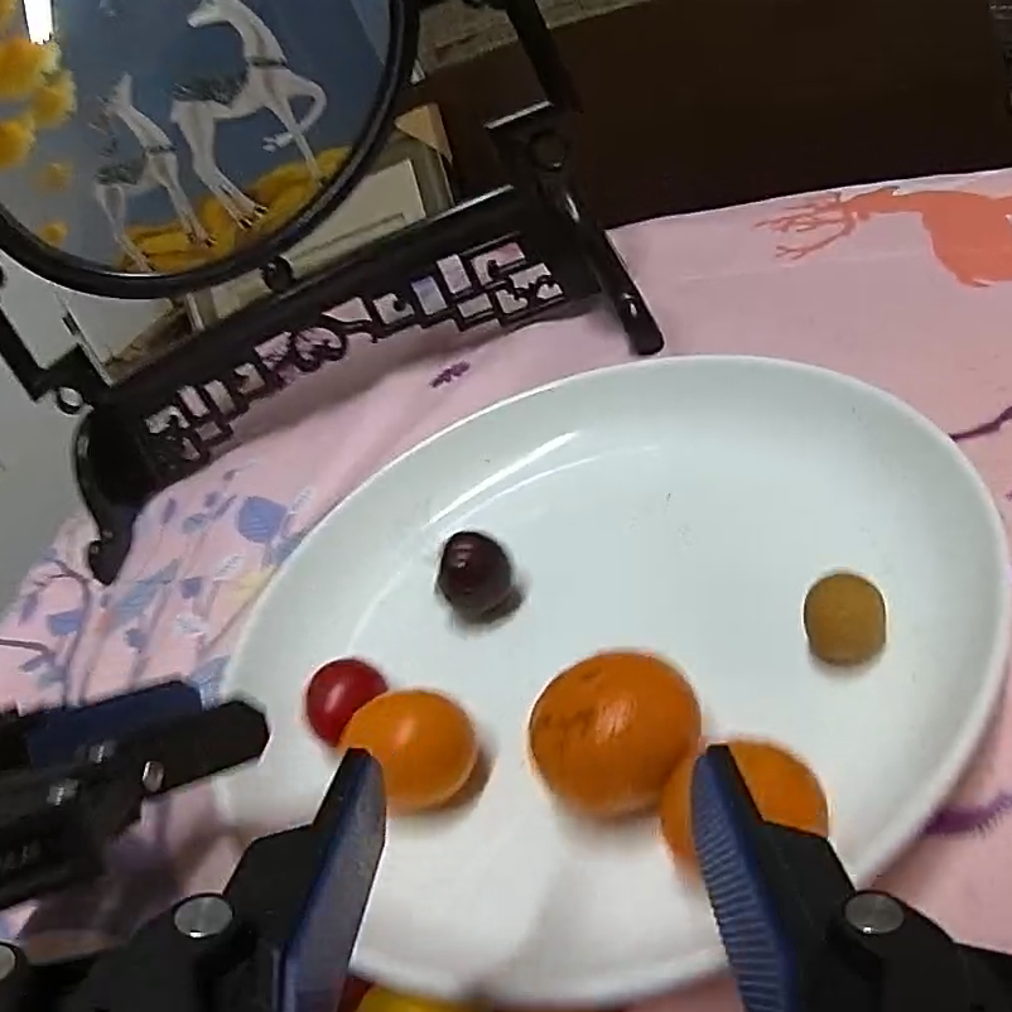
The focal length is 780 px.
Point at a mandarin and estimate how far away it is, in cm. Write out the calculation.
Position in the image: (615, 732)
Edges: (528, 743), (702, 732)
Size in pixels = sqrt((702 - 528)**2 + (743 - 732)**2) = 174 px
Real size ~ 4.4 cm
Distance from the camera = focal length * real size / size in pixels = 780 * 4.4 / 174 = 19.7 cm
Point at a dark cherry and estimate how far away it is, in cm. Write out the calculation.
Position in the image: (476, 574)
Edges: (475, 531), (475, 618)
Size in pixels = 618 - 531 = 87 px
Real size ~ 3.1 cm
Distance from the camera = focal length * real size / size in pixels = 780 * 3.1 / 87 = 27.8 cm
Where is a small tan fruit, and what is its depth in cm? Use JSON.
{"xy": [846, 618], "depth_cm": 20.1}
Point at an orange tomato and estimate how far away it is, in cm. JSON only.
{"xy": [413, 751], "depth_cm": 20.8}
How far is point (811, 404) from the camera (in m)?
0.269
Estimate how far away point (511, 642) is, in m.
0.269
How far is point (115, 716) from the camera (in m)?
0.208
